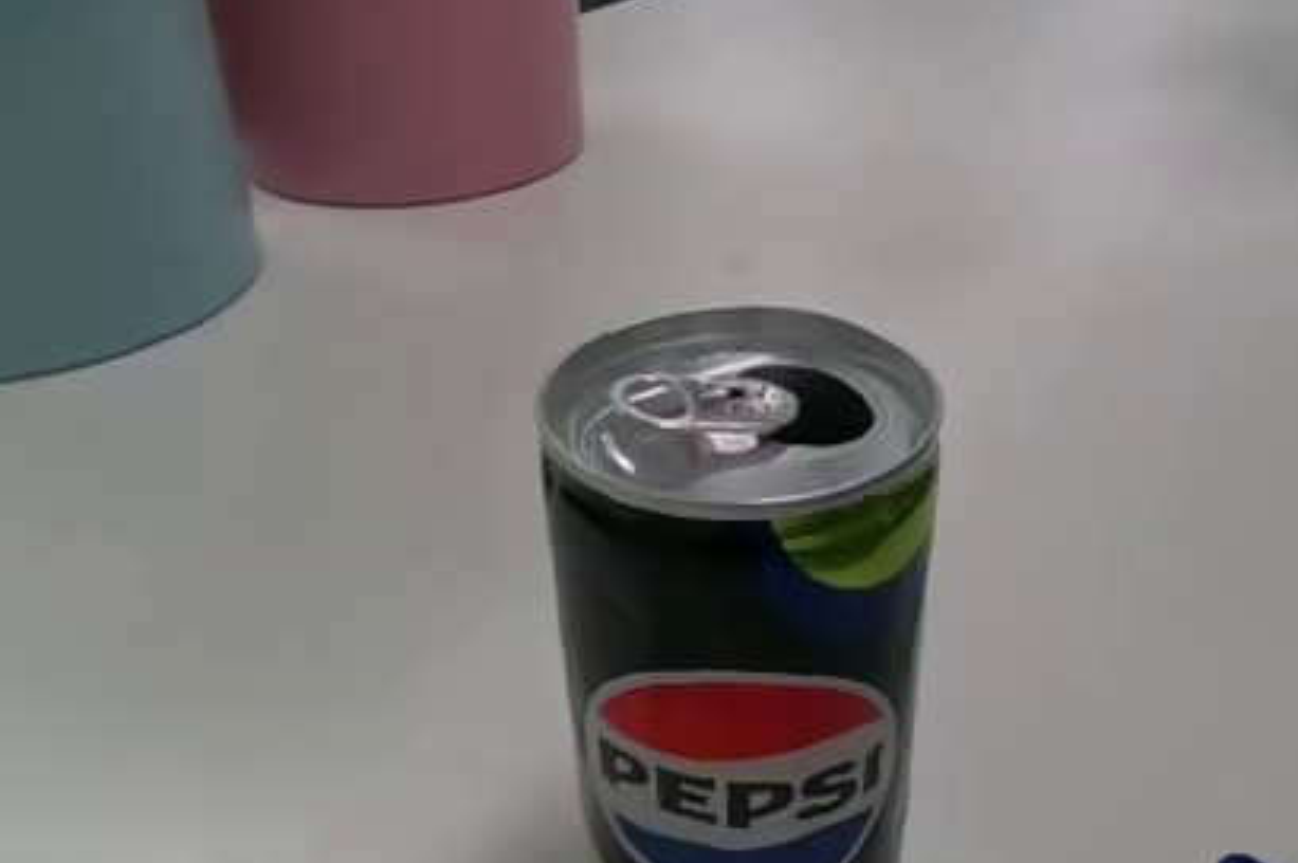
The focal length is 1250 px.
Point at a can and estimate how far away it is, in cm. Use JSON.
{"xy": [744, 556], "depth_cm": 14.5}
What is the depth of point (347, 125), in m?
0.482
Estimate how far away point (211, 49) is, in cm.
40.8
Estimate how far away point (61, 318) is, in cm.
38.1
